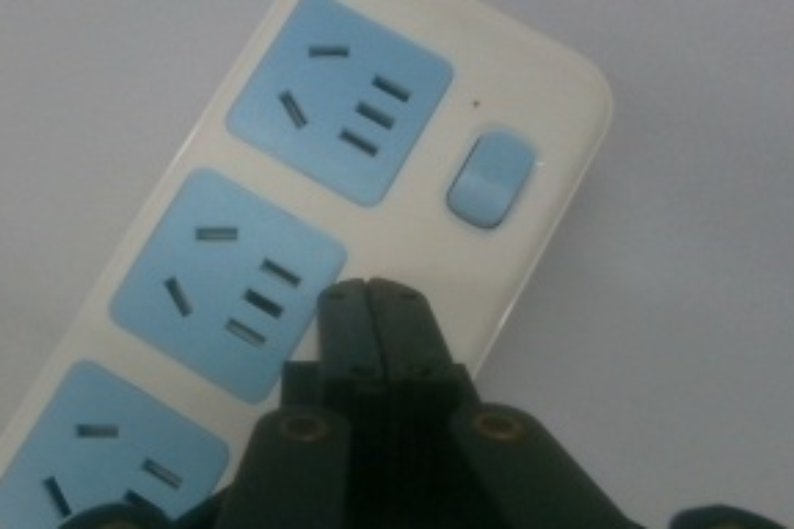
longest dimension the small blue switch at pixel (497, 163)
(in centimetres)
My estimate is 1.8 cm.
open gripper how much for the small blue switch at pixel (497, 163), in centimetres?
It's about 1.1 cm across.
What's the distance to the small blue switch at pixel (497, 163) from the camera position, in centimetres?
It's 11.1 cm away.
